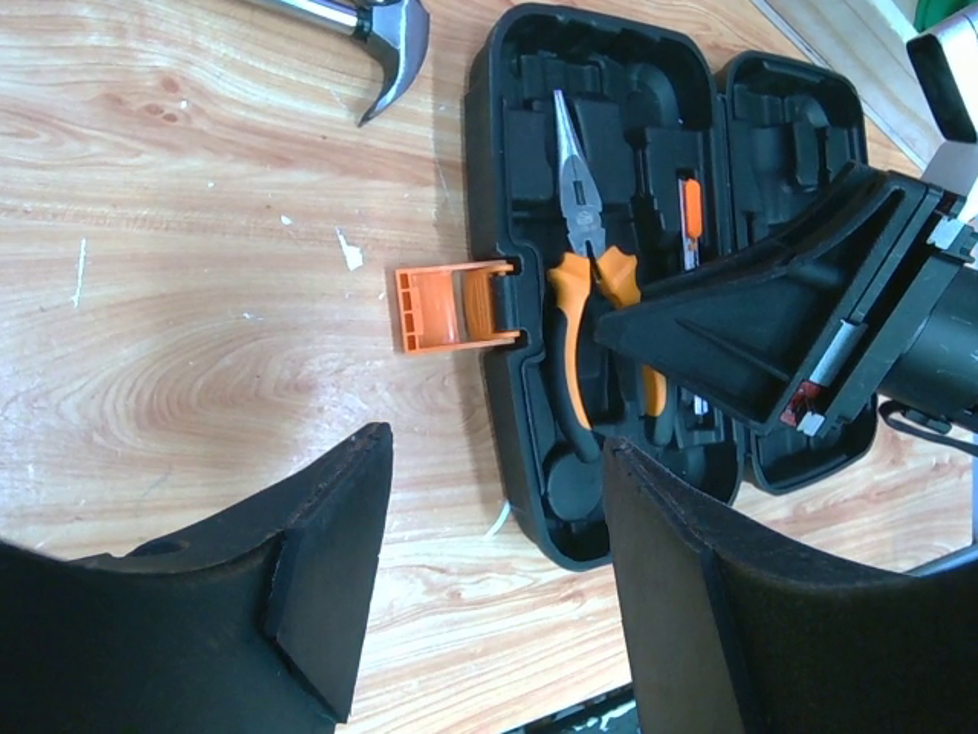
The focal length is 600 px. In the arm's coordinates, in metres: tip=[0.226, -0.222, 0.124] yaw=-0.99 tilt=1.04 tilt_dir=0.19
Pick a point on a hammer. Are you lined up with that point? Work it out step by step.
Hammer: at (388, 26)
Going straight down, the gripper lands at: (347, 426)
Gap right in the image ≈ 0.003 m
Gap up in the image ≈ 0.157 m
Image right, in the arm's axes = (cos(yaw), sin(yaw)) = (cos(-0.99), sin(-0.99)) = (0.549, -0.836)
Image up, in the arm's axes = (-sin(yaw), cos(yaw)) = (0.836, 0.549)
Move = gap right × image right + gap up × image up = 0.003 × (0.549, -0.836) + 0.157 × (0.836, 0.549) = (0.133, 0.084) m
Goal = tip + move = (0.226, -0.222) + (0.133, 0.084) = (0.359, -0.138) m
Distance to move = √(0.133² + 0.084²) = 0.157 m
Lined up (within 0.02 m)? 0.157 ≥ 0.02, so no
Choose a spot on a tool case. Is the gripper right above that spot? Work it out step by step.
Tool case: at (761, 130)
Going straight down, the gripper lands at: (347, 426)
Gap right in the image ≈ 0.249 m
Gap up in the image ≈ 0.183 m
Image right, in the arm's axes = (cos(yaw), sin(yaw)) = (cos(-0.99), sin(-0.99)) = (0.549, -0.836)
Image up, in the arm's axes = (-sin(yaw), cos(yaw)) = (0.836, 0.549)
Move = gap right × image right + gap up × image up = 0.249 × (0.549, -0.836) + 0.183 × (0.836, 0.549) = (0.290, -0.108) m
Goal = tip + move = (0.226, -0.222) + (0.290, -0.108) = (0.516, -0.330) m
Distance to move = √(0.290² + (-0.108)²) = 0.309 m
Lined up (within 0.02 m)? 0.309 ≥ 0.02, so no
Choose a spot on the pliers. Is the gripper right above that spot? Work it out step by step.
Pliers: at (589, 260)
Going straight down, the gripper lands at: (347, 426)
Gap right in the image ≈ 0.093 m
Gap up in the image ≈ 0.075 m
Image right, in the arm's axes = (cos(yaw), sin(yaw)) = (cos(-0.99), sin(-0.99)) = (0.549, -0.836)
Image up, in the arm's axes = (-sin(yaw), cos(yaw)) = (0.836, 0.549)
Move = gap right × image right + gap up × image up = 0.093 × (0.549, -0.836) + 0.075 × (0.836, 0.549) = (0.114, -0.037) m
Goal = tip + move = (0.226, -0.222) + (0.114, -0.037) = (0.340, -0.259) m
Distance to move = √(0.114² + (-0.037)²) = 0.120 m
Lined up (within 0.02 m)? 0.120 ≥ 0.02, so no
